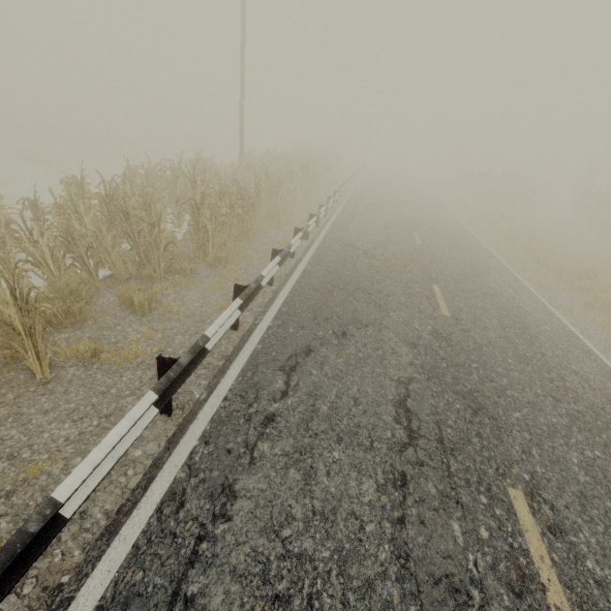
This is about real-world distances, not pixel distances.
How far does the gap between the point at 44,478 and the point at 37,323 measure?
1.67 meters

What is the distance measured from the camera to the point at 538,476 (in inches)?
146

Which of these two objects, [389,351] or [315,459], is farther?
[389,351]

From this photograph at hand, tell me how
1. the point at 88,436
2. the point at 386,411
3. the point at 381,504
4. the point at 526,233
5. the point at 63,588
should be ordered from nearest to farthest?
the point at 63,588, the point at 381,504, the point at 88,436, the point at 386,411, the point at 526,233

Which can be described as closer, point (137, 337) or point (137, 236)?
point (137, 337)

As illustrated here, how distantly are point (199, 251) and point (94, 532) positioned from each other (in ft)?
19.7

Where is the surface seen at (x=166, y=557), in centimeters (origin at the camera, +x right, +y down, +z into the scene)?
(-112, 202, 249)

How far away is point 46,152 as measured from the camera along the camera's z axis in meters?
17.7

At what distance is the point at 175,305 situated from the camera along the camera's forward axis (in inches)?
232

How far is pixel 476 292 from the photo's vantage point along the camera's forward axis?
8.70m

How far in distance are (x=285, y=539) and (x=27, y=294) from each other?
11.9ft

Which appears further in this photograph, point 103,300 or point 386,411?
point 103,300

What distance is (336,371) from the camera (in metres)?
4.75

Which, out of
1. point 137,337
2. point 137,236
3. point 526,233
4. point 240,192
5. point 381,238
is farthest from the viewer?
point 526,233

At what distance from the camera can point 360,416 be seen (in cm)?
403

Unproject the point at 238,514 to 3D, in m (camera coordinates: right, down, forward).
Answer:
(-0.61, 1.91, 2.83)

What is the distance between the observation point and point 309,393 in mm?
4260

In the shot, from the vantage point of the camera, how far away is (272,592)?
239 centimetres

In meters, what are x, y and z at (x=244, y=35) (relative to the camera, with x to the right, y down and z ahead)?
(-3.10, -13.75, 15.75)

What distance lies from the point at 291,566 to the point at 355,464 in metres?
1.18
